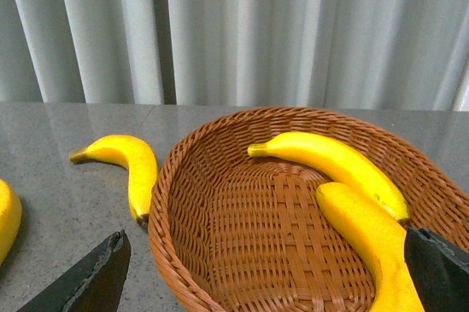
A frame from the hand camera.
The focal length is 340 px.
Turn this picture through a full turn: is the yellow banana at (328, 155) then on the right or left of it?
right
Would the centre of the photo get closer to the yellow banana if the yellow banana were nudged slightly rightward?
no
